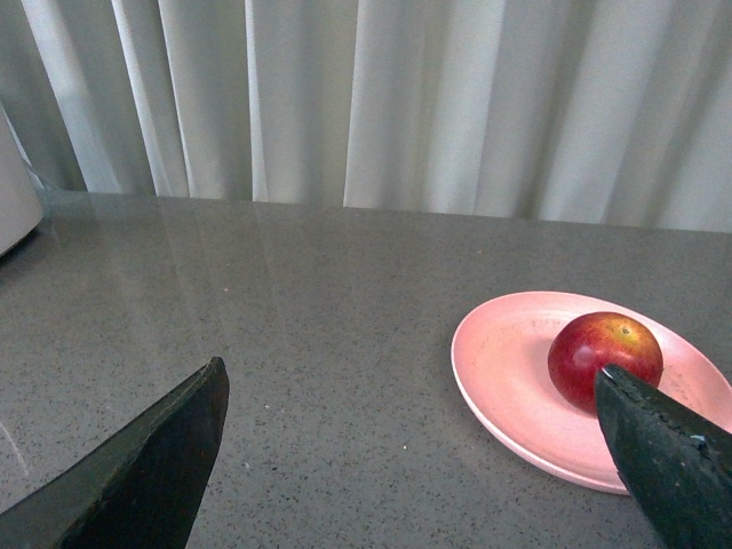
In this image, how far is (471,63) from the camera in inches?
23.48

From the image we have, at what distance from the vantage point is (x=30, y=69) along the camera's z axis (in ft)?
2.305

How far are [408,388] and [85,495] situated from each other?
1.161 ft

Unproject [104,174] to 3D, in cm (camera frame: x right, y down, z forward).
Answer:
(-44.7, -18.4, 77.8)

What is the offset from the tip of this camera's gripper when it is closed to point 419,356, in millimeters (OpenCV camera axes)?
(43, 50, 335)

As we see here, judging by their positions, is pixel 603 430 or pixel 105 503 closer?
pixel 105 503

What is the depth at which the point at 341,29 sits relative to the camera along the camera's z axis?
0.608m

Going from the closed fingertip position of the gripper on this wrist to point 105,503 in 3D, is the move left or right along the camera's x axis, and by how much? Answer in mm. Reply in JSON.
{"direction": "left", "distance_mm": 44}

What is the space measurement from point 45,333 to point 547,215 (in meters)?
0.687

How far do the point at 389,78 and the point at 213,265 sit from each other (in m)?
0.345

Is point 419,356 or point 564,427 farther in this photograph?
point 419,356

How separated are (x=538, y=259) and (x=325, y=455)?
0.397m

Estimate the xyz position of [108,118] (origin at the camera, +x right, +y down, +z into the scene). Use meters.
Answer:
(-0.409, -0.260, 0.720)

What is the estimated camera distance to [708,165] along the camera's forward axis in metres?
0.637

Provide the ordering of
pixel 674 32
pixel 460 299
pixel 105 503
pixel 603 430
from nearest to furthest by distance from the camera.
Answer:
pixel 105 503, pixel 603 430, pixel 460 299, pixel 674 32

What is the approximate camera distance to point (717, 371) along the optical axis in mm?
387

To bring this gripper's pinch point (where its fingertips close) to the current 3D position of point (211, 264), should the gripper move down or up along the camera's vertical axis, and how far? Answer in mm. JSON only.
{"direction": "up", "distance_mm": 43}

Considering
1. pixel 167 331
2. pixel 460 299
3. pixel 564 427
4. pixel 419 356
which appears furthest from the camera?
pixel 460 299

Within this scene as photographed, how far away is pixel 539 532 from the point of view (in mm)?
294

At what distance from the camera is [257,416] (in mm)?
376

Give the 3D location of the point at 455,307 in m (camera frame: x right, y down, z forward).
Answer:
(0.101, 0.028, 0.506)

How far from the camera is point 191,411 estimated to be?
8.3 centimetres

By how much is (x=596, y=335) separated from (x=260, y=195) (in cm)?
56.7

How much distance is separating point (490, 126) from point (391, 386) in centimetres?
41.8

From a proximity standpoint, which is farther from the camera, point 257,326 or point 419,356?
point 257,326

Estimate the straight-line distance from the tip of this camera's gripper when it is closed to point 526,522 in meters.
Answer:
0.260

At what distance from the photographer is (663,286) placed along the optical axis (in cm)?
54.1
